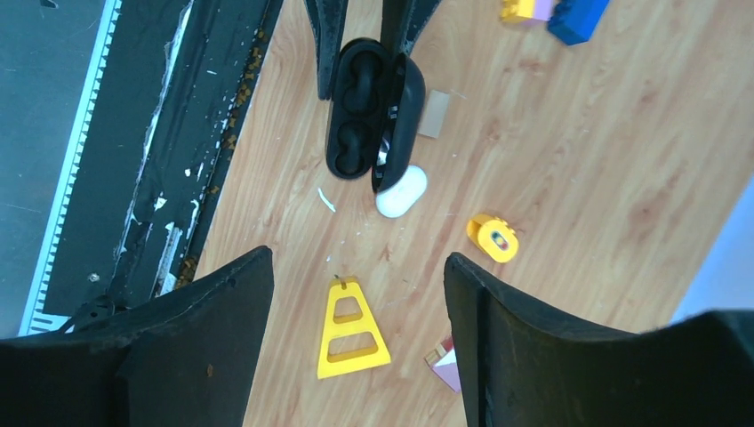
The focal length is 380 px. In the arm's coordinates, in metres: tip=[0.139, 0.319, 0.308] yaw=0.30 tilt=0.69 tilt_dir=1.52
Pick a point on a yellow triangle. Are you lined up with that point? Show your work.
Yellow triangle: pixel (349, 325)
Going straight down, the gripper lands at: (298, 168)
Offset right in the image ≈ 0.051 m
Offset up in the image ≈ -0.194 m
Image right, in the arm's axes = (cos(yaw), sin(yaw)) = (cos(0.30), sin(0.30)) = (0.955, 0.296)
Image up, in the arm's axes = (-sin(yaw), cos(yaw)) = (-0.296, 0.955)
Move = offset right × image right + offset up × image up = 0.051 × (0.955, 0.296) + (-0.194) × (-0.296, 0.955) = (0.106, -0.170) m
Goal = tip + move = (0.139, 0.319) + (0.106, -0.170) = (0.245, 0.149) m
Distance to move = √(0.106² + (-0.170)²) = 0.200 m
Lined up (within 0.02 m)? 0.200 ≥ 0.02, so no
